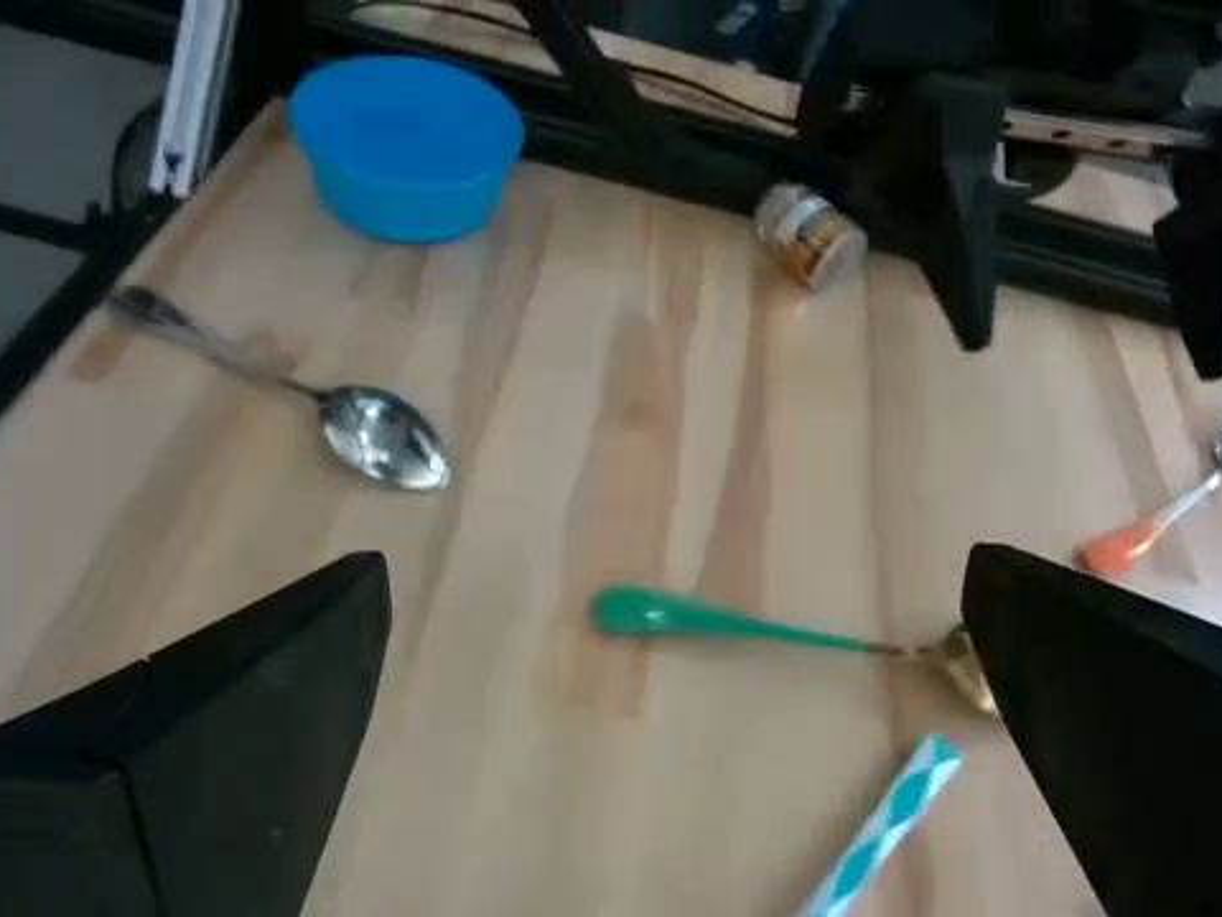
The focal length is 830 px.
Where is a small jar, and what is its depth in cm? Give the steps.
Pixel: (813, 240)
Edges: (764, 199), (849, 272)
Span in pixels = √((849 − 764)² + (272 − 199)²) = 112 px
Physical span ≈ 6.4 cm
Distance = focal length × physical span / span in pixels = 830 × 6.4 / 112 = 47.4 cm
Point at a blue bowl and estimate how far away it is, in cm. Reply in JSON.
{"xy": [411, 131], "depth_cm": 46.4}
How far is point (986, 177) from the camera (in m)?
0.25
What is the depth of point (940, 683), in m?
0.34
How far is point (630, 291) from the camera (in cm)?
45.3
